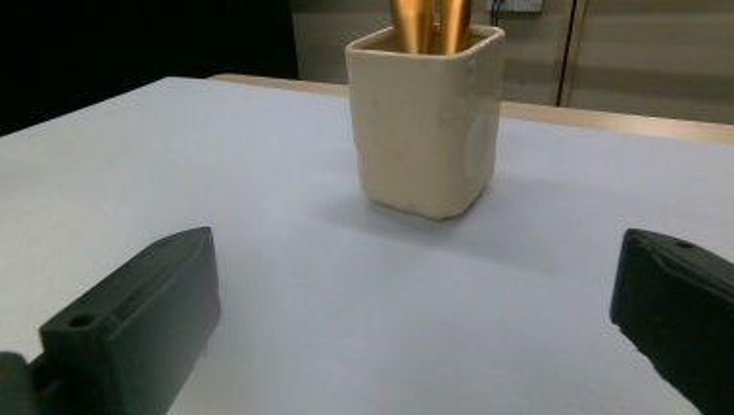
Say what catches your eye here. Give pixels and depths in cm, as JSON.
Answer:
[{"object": "cup", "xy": [425, 114], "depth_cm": 23.4}, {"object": "gold handles", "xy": [431, 14], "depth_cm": 27.4}]

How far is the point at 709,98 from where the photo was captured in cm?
118.5

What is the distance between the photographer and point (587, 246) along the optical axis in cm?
24.4

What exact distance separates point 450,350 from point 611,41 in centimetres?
138.7

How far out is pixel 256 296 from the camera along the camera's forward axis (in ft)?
0.775

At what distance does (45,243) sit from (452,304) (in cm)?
29.1

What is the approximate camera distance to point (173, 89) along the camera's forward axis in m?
0.600

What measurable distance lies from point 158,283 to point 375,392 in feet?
0.442

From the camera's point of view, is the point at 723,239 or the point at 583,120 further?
the point at 583,120

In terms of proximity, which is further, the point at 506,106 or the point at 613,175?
the point at 506,106

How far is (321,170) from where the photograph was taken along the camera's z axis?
35.8 centimetres

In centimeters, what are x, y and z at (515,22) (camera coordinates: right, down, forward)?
(47.7, -59.4, 133.2)

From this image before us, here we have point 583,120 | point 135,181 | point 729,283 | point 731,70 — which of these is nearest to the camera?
point 729,283

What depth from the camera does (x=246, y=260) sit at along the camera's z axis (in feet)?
0.868

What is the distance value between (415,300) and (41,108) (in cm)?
115.6

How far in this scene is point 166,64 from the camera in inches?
46.98

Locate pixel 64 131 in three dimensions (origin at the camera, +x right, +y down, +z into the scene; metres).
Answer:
(-0.355, -0.089, 0.494)

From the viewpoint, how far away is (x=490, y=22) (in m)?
1.362
